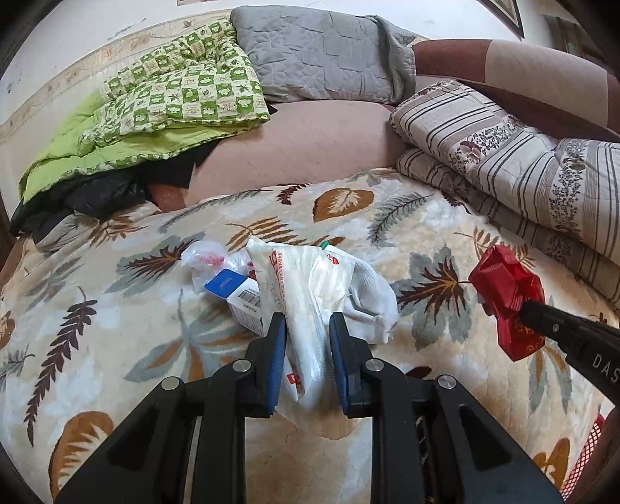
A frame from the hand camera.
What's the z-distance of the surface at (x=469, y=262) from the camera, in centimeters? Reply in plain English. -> From where the picture was taken, the surface at (x=469, y=262) is about 28.4 cm away.
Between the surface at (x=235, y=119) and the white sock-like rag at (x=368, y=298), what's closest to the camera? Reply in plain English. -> Of the white sock-like rag at (x=368, y=298) and the surface at (x=235, y=119), the one nearer the lens is the white sock-like rag at (x=368, y=298).
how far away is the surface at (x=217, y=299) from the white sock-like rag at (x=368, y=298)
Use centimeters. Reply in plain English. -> The estimated distance from the surface at (x=217, y=299) to the white sock-like rag at (x=368, y=298) is 15.4 cm.
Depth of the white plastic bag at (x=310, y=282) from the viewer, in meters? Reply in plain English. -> The distance from the camera to the white plastic bag at (x=310, y=282) is 0.130 m.
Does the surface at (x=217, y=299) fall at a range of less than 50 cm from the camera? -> yes
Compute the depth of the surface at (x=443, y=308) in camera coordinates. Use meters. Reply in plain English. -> The distance between the lens and the surface at (x=443, y=308) is 0.227 m.
